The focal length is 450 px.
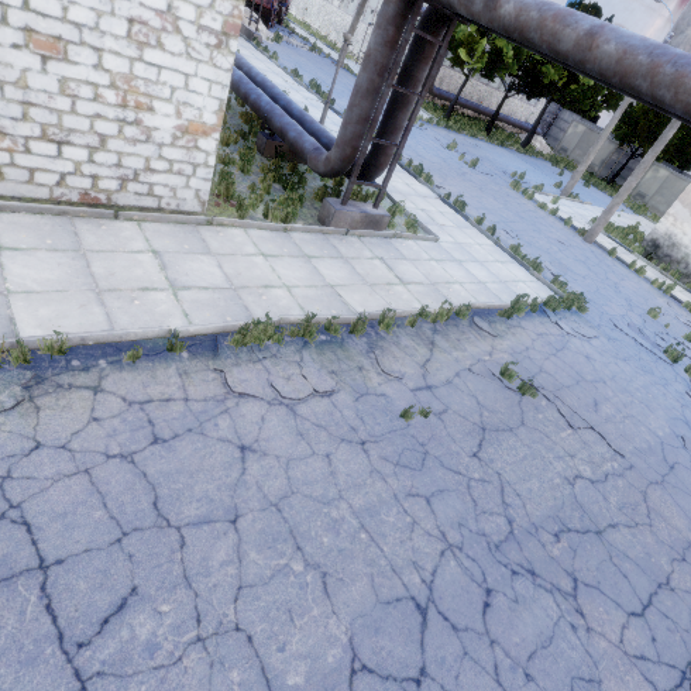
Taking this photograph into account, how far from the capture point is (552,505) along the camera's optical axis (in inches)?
253

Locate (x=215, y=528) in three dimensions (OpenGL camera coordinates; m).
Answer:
(-1.28, -1.82, -4.54)

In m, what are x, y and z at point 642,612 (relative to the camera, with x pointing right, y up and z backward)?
(3.81, -3.42, -5.53)

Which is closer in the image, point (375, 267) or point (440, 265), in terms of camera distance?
point (375, 267)

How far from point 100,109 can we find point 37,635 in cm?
711

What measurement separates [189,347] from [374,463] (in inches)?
117

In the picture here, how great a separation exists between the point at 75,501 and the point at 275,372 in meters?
2.88

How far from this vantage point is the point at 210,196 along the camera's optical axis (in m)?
9.98

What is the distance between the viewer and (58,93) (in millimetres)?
6886

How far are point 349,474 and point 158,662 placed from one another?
8.74ft

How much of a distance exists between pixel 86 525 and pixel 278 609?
1.89m

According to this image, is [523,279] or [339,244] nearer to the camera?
[339,244]

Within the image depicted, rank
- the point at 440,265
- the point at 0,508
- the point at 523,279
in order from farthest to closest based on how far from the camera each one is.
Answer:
the point at 523,279, the point at 440,265, the point at 0,508

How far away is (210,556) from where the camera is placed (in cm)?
432

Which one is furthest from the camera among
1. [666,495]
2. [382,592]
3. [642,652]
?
[666,495]

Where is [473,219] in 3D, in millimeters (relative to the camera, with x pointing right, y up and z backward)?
(4661, 4561, -16171)

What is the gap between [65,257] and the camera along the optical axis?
22.4ft

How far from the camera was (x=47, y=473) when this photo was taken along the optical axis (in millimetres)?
4409

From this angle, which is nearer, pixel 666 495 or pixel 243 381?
pixel 243 381

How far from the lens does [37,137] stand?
7119mm

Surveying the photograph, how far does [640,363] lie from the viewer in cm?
1175

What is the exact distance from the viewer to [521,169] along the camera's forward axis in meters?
28.9

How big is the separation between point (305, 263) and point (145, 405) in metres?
4.81
